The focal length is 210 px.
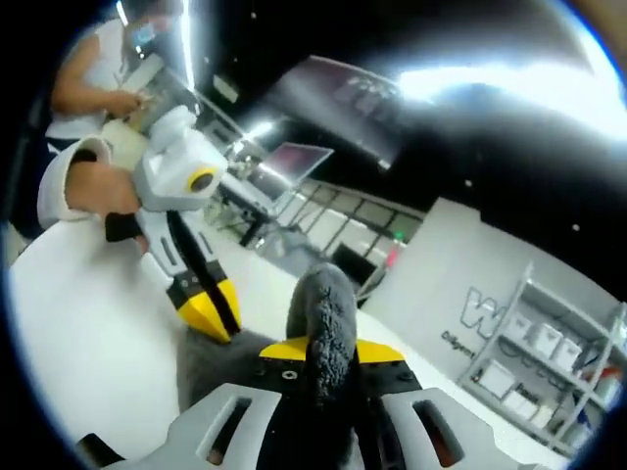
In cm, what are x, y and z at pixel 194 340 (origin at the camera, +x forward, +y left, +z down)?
(15.3, 12.7, 9.4)

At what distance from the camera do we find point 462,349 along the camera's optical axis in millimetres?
1903

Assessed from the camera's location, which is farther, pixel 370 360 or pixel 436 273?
pixel 436 273

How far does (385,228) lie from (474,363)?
2.940 metres

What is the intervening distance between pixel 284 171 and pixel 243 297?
17.09 inches

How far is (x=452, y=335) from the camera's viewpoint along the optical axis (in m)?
2.080

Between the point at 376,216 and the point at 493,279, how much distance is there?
268.9 centimetres

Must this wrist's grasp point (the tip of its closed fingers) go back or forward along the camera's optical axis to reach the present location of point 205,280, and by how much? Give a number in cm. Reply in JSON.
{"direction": "forward", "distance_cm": 5.3}

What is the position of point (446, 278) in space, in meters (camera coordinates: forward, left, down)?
(2.497, -1.664, 0.501)

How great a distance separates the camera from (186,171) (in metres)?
0.134

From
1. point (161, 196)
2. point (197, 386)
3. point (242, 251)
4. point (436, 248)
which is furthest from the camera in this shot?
point (436, 248)

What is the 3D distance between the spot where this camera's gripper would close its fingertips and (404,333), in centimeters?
290.3

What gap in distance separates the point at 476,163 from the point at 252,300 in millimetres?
3033

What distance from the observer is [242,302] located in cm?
30.3

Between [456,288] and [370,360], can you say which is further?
[456,288]

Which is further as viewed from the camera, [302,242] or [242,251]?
[302,242]

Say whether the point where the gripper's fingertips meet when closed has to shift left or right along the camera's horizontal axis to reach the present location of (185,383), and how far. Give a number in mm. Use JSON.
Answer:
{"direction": "left", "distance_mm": 119}

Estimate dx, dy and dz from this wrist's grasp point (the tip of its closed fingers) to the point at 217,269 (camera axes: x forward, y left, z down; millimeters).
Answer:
(68, 126, -27)

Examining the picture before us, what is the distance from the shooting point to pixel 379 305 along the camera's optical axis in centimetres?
294.5

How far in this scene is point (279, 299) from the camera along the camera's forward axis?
43.3cm

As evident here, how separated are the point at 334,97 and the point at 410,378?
0.792m

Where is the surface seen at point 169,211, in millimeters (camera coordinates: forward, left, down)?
(174, 168, -33)

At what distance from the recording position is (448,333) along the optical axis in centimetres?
212.9

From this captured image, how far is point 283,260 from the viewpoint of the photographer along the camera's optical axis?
2443 millimetres

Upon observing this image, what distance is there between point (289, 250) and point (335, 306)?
2386 millimetres

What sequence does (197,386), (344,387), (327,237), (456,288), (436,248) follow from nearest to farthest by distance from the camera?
1. (344,387)
2. (197,386)
3. (456,288)
4. (436,248)
5. (327,237)

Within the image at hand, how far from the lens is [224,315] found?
0.180 metres
